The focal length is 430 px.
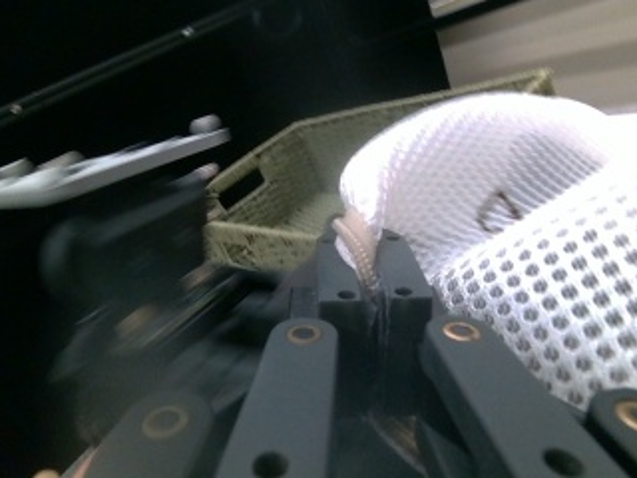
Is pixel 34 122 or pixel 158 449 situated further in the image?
pixel 34 122

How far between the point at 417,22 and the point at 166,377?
155.9 centimetres

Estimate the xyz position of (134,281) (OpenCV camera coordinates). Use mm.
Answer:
(-55, 13, 129)

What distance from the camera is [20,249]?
1.127 meters

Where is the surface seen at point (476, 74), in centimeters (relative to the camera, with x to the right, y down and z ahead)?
(56.9, -59.0, 154.4)

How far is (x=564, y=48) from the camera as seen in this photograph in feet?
4.387

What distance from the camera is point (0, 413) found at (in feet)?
3.703

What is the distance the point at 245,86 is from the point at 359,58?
0.419 meters

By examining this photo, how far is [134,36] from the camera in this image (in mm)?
1205

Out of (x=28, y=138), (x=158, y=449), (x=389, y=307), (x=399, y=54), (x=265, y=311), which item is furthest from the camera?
(x=399, y=54)

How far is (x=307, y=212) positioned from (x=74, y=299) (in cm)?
53.1

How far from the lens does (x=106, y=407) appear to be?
0.128 m

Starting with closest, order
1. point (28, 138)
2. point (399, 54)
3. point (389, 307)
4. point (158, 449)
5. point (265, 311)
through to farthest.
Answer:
point (158, 449)
point (389, 307)
point (265, 311)
point (28, 138)
point (399, 54)

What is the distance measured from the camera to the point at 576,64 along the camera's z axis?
4.415ft

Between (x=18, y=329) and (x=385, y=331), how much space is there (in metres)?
1.340

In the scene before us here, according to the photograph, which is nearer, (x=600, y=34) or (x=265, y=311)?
(x=265, y=311)

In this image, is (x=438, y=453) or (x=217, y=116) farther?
(x=217, y=116)

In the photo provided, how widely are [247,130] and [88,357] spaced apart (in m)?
1.332

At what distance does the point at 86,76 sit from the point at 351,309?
133.2 cm

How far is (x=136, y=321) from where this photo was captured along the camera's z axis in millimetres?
134

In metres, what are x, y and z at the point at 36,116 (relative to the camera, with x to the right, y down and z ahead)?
(-0.733, -0.319, 1.121)

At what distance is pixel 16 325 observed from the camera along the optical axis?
1.131 m

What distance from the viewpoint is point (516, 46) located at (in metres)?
1.413
